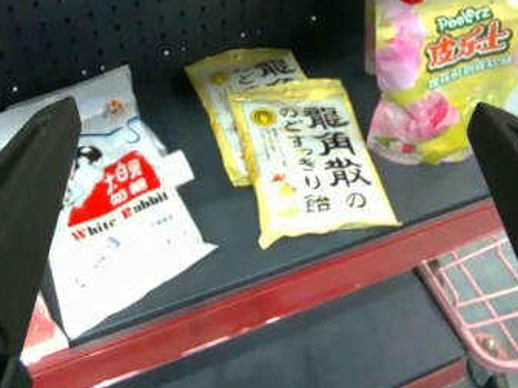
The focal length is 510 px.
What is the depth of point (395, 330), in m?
0.794
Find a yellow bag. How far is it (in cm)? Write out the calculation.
Pixel: (318, 156)
Edge pixels: (251, 171), (364, 147)
Size in pixels = √((364 − 251)² + (171 − 147)²) = 116 px
Actual size ≈ 11.9 cm
Depth = focal length × actual size ÷ size in pixels = 510 × 11.9 ÷ 116 = 52.3 cm
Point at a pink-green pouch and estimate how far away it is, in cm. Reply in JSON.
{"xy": [449, 25], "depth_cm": 43.7}
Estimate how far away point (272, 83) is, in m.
0.565
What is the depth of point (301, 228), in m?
0.452
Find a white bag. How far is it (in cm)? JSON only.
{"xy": [110, 202], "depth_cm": 43.6}
